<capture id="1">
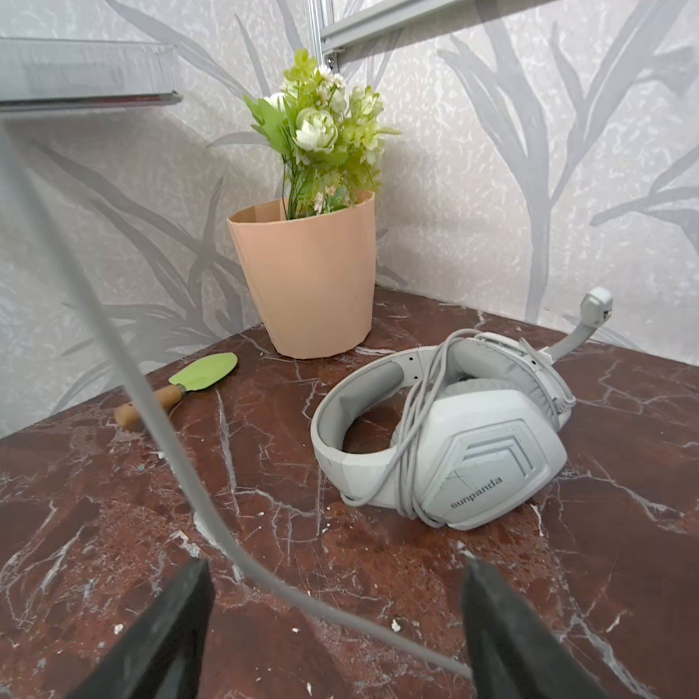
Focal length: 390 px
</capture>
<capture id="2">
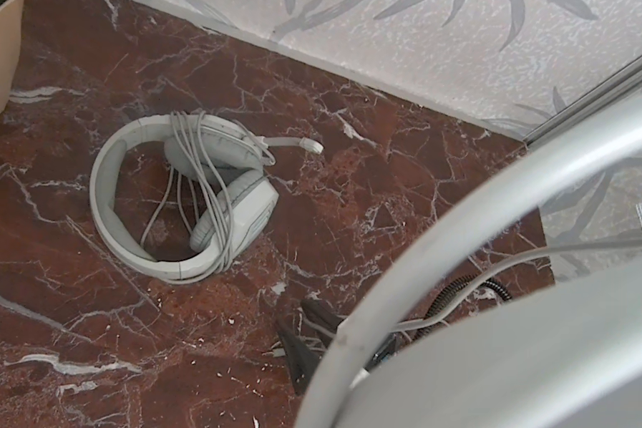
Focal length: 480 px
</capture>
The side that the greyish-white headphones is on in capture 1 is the right.
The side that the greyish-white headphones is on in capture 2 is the left.
